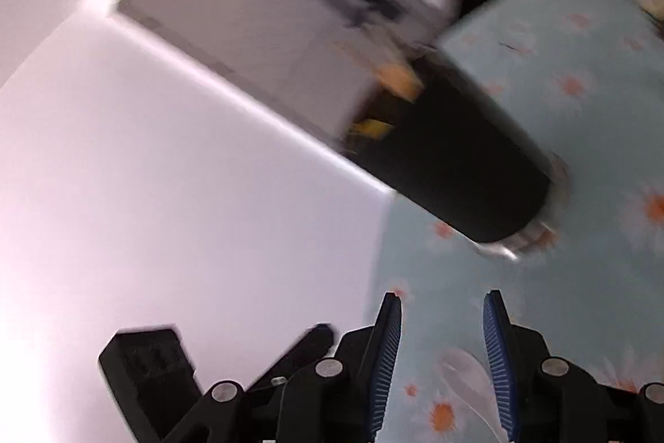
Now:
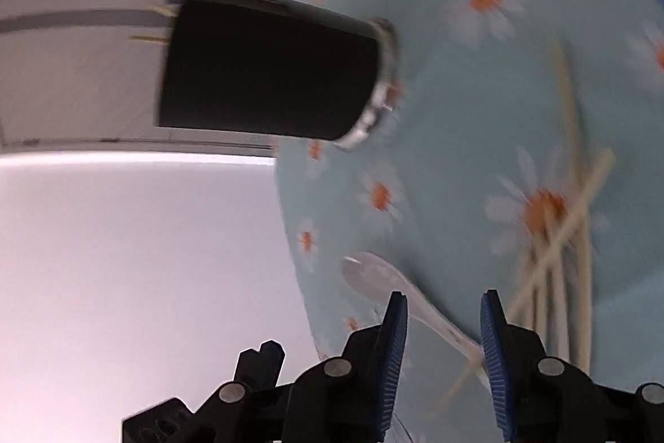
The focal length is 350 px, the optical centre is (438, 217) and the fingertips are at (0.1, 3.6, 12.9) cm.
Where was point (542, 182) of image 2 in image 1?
[632, 376]
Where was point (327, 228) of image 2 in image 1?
[423, 301]
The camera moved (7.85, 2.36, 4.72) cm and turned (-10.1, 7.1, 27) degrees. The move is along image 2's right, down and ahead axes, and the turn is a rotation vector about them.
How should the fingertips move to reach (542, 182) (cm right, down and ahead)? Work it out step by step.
Match in image 1: (632, 376)
Lens distortion: too large to triangulate
Depth: about 16.3 cm
Right of the camera: about 5.0 cm
Down from the camera: about -1.7 cm
Offset = (right, down, depth) - fingertips = (5.0, -1.7, 16.3) - (0.1, 3.6, 12.9) = (4.9, -5.3, 3.4) cm
Between the fingers? no
